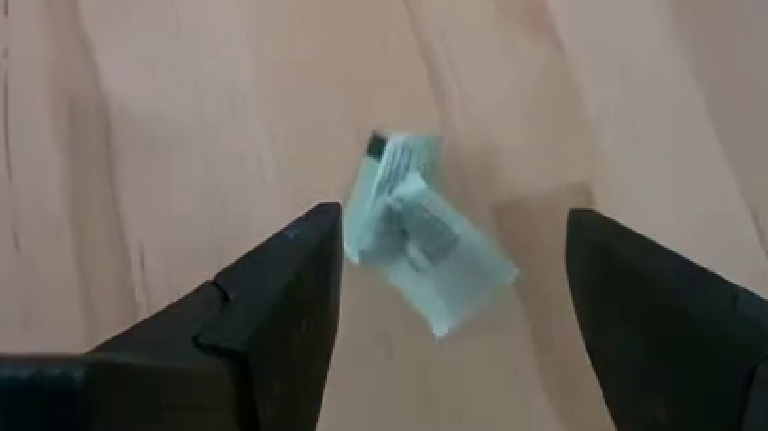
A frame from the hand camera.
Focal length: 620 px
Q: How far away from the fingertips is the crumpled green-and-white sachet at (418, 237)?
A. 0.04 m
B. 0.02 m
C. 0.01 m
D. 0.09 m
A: A. 0.04 m
